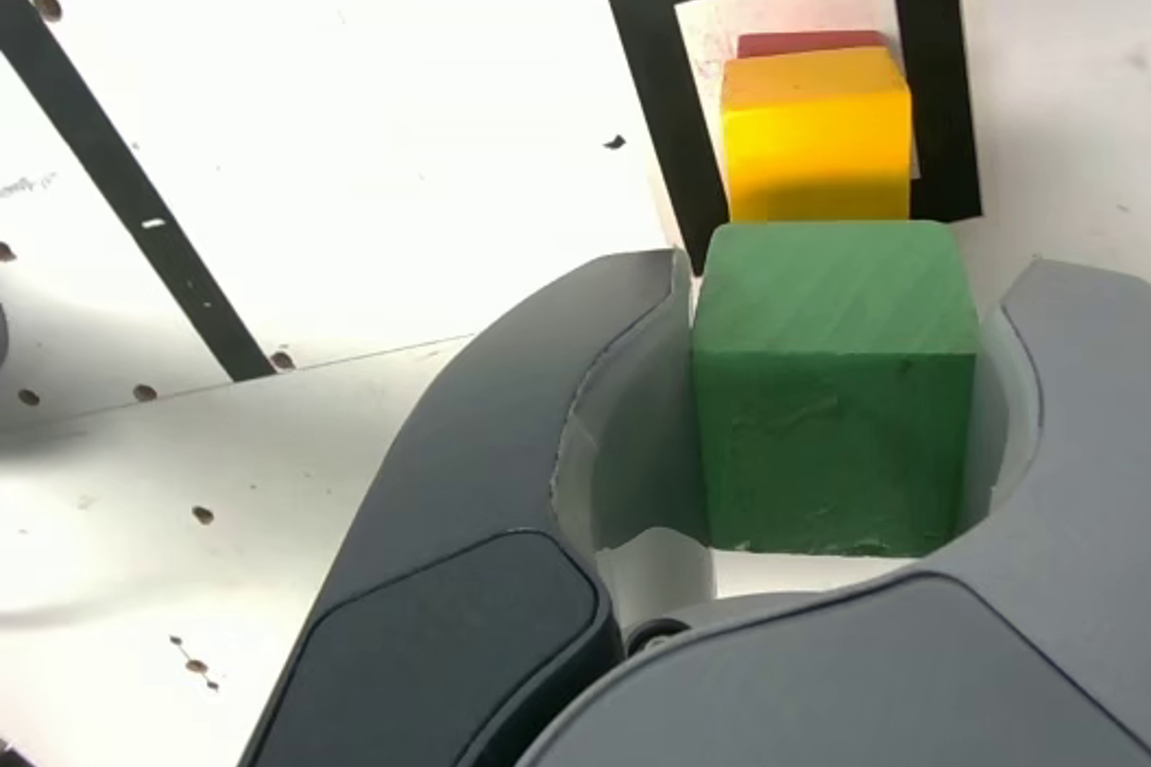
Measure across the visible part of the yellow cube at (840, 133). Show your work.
Real size ≈ 3.9 cm
Edge pixels: (724, 135), (910, 132)
Apparent size = √((910 − 724)² + (135 − 132)²) = 186 px
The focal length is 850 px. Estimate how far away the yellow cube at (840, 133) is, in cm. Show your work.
Distance from the camera = focal length × real size ÷ apparent size = 850 × 3.9 ÷ 186 = 17.8 cm
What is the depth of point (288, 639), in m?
0.420
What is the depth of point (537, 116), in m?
0.267
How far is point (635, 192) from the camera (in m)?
0.279
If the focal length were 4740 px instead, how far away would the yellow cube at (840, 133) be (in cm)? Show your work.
Distance from the camera = focal length × real size ÷ apparent size = 4740 × 3.9 ÷ 186 = 99.4 cm
